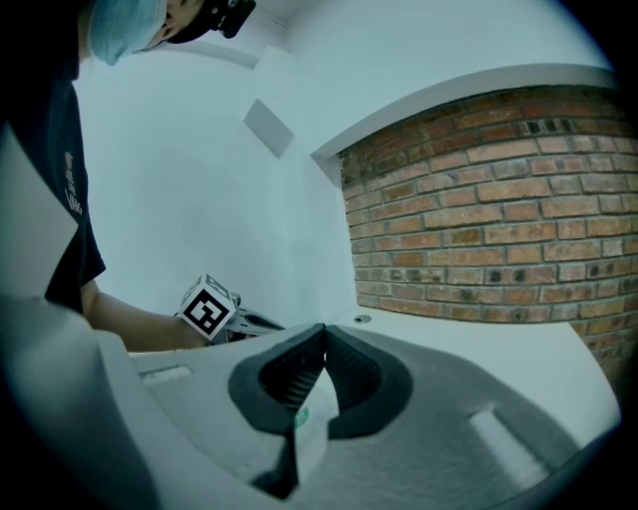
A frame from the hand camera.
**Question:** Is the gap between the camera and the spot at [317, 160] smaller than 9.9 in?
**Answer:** no

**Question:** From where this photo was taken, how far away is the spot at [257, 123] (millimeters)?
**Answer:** 486 mm

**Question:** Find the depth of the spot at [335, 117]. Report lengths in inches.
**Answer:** 16.9 in

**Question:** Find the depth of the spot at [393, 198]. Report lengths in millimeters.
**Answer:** 492 mm

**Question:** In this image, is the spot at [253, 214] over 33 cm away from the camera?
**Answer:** yes

